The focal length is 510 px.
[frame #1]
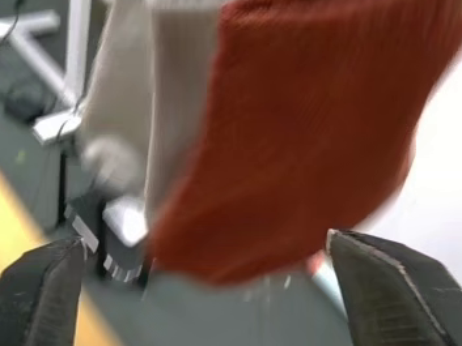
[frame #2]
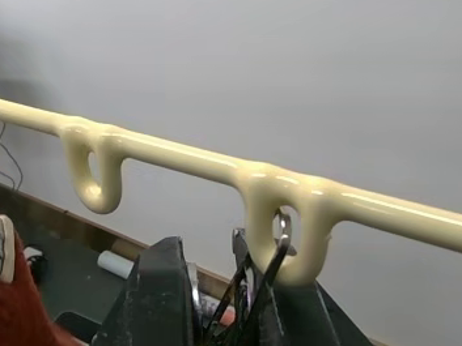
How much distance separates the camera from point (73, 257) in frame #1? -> Around 9.1 centimeters
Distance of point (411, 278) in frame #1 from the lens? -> Around 7.8 centimeters
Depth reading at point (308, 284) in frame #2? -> Around 7.8 centimeters
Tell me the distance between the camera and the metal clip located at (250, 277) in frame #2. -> Around 8.0 centimeters
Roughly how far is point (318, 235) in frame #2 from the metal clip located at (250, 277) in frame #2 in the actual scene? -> Around 1.4 centimeters
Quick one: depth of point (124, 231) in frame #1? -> Around 100.2 centimeters
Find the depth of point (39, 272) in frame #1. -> Around 7.6 centimeters
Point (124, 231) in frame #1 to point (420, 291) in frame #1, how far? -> Around 96.2 centimeters
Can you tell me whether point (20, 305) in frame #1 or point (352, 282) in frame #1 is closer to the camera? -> Point (20, 305) in frame #1
